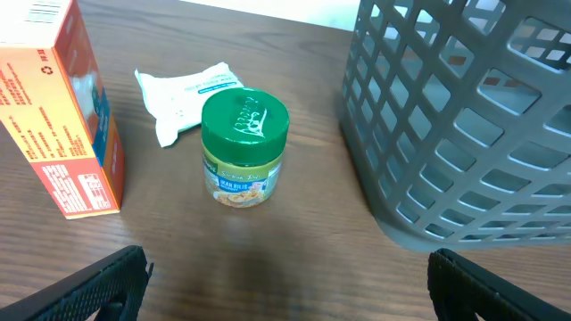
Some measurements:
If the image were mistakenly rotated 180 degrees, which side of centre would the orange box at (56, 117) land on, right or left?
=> right
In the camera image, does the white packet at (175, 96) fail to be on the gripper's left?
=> no
